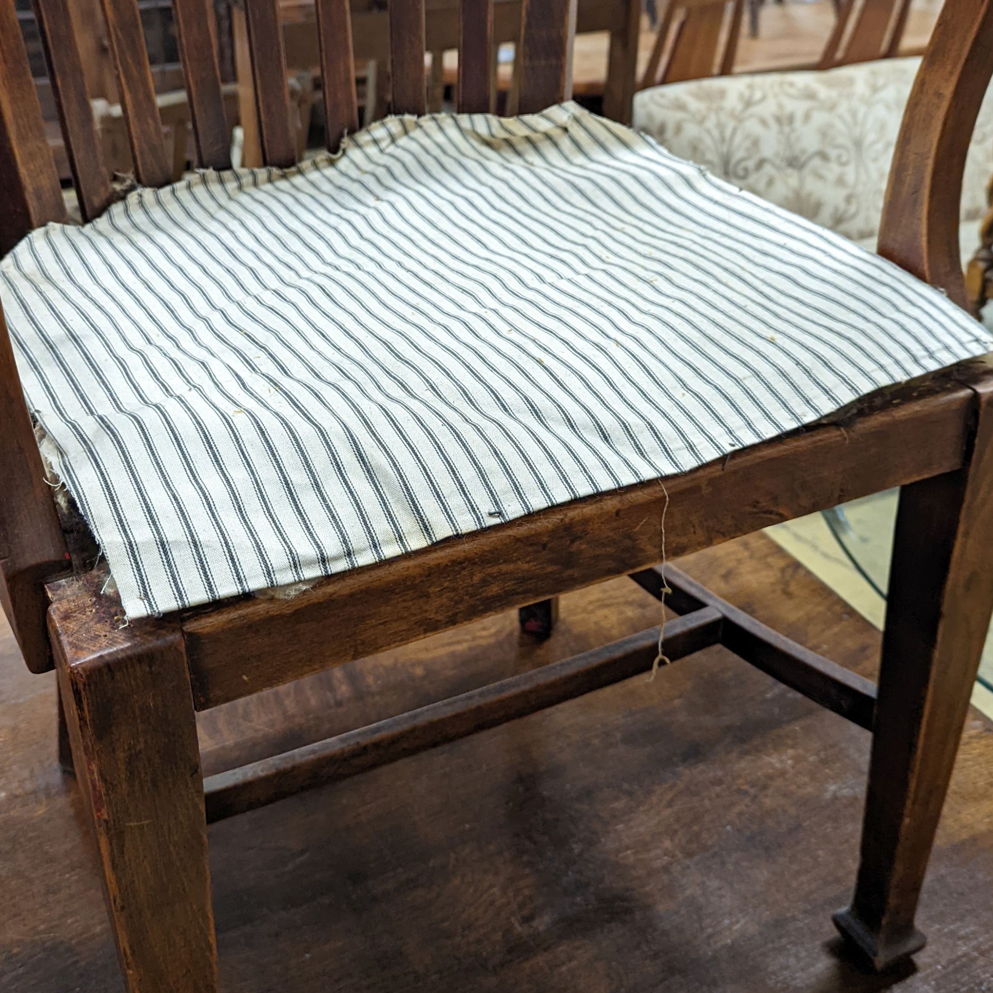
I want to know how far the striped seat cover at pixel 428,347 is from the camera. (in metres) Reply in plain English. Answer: The striped seat cover at pixel 428,347 is at a depth of 0.854 m.
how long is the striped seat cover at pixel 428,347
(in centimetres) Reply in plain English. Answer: Measured along its longest side, the striped seat cover at pixel 428,347 is about 47.8 cm.
